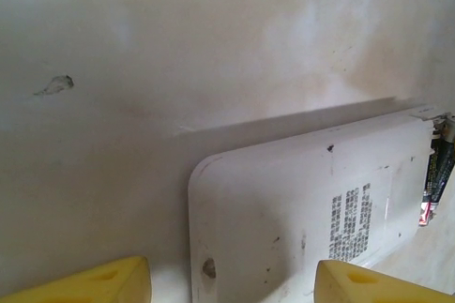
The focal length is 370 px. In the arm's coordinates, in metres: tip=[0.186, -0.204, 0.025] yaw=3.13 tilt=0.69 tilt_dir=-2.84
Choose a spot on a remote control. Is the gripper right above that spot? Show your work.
Remote control: pixel (311, 223)
Spot straight below the gripper: (233, 276)
Error right in the picture ≈ 0.024 m
Error up in the picture ≈ 0.010 m
Picture right, in the arm's axes = (cos(yaw), sin(yaw)) = (cos(3.13), sin(3.13)) = (-1.000, 0.012)
Picture up, in the arm's axes = (-sin(yaw), cos(yaw)) = (-0.012, -1.000)
Move = error right × picture right + error up × picture up = 0.024 × (-1.000, 0.012) + 0.010 × (-0.012, -1.000) = (-0.024, -0.010) m
New position = tip + move = (0.186, -0.204) + (-0.024, -0.010) = (0.162, -0.214) m
Length of the move = √((-0.024)² + (-0.010)²) = 0.026 m
Lined up (within 0.02 m)? 0.026 ≥ 0.02, so no
